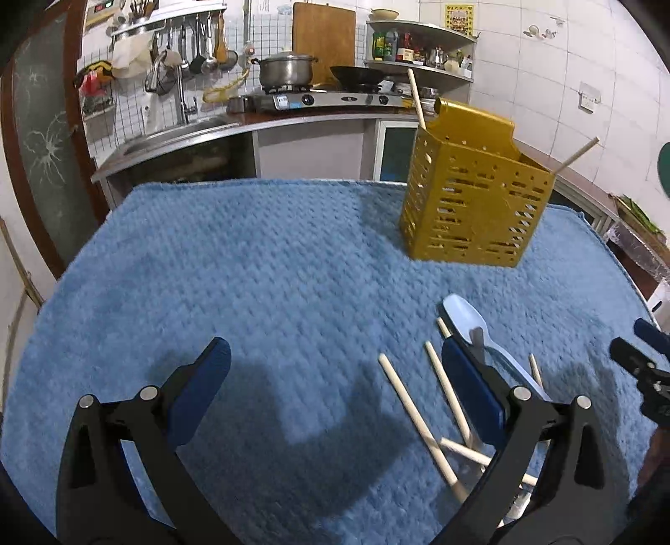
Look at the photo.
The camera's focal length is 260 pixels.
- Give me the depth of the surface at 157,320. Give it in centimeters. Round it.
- 19 cm
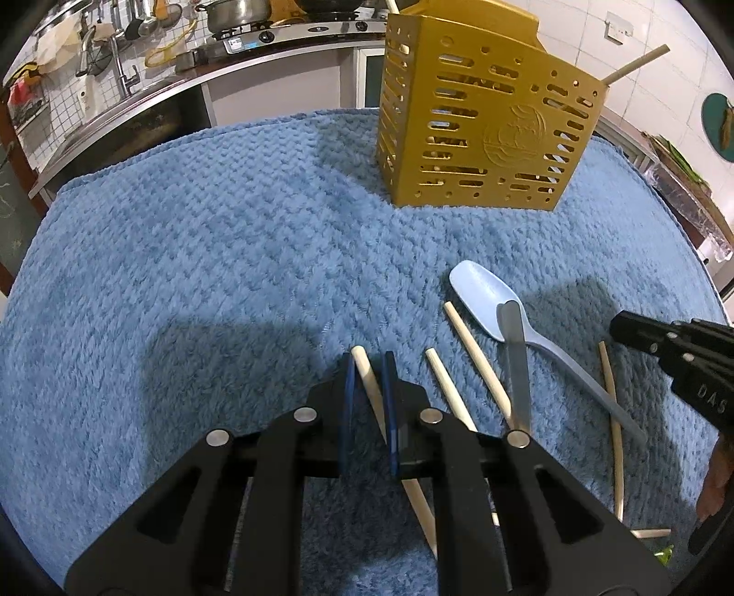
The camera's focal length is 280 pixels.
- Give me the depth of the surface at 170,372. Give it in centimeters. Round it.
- 12 cm
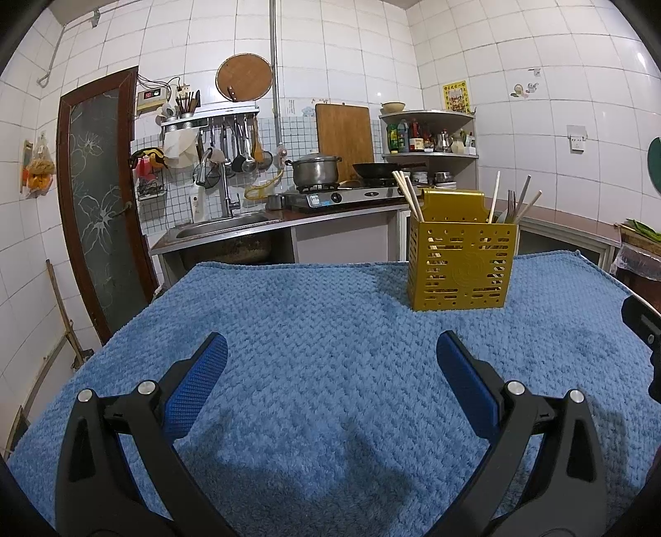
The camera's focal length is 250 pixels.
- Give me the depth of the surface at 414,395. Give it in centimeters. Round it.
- 21 cm
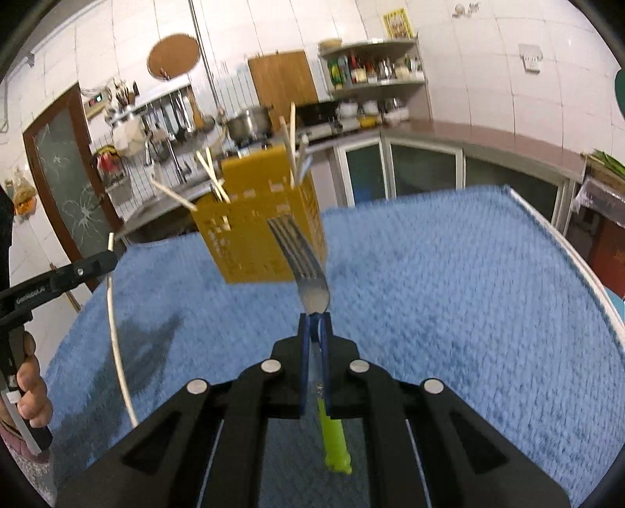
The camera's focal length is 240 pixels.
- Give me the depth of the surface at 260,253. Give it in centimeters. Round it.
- 30 cm
